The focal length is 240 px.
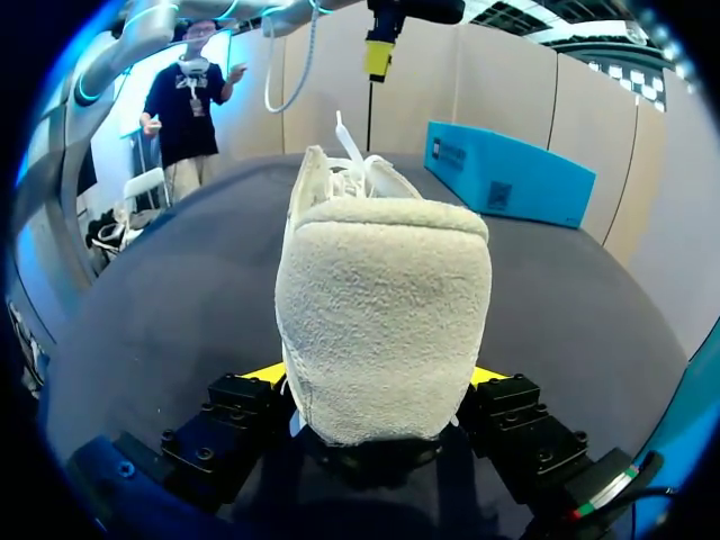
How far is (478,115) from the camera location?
136.1cm

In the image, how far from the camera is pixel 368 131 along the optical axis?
4.536ft

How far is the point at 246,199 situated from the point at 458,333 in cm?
44.3

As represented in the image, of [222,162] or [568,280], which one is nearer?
[568,280]

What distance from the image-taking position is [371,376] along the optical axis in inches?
2.49

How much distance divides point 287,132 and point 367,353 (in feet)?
6.644

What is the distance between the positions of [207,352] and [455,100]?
195.9 cm

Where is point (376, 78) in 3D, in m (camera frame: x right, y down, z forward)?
(0.001, -0.269, 0.237)

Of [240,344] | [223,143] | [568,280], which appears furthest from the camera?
[223,143]

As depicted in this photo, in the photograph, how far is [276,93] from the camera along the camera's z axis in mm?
1344

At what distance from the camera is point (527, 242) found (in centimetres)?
29.9

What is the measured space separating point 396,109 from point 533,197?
4.598ft

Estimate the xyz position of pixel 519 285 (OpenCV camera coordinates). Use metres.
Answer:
(0.152, 0.009, 0.219)

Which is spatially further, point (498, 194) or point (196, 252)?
point (498, 194)

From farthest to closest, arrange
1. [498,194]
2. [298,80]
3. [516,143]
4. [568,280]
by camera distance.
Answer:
[298,80] > [498,194] > [516,143] > [568,280]

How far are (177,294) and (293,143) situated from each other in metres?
1.836

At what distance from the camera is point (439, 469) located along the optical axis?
0.091m

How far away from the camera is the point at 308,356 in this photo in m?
0.064

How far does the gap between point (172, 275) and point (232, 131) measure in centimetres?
198.6

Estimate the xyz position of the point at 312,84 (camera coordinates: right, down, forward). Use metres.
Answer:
(-0.459, -1.382, 1.245)

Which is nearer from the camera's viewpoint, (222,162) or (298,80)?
(298,80)

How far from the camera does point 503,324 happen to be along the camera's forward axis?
176mm

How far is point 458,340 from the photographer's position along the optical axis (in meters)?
0.063
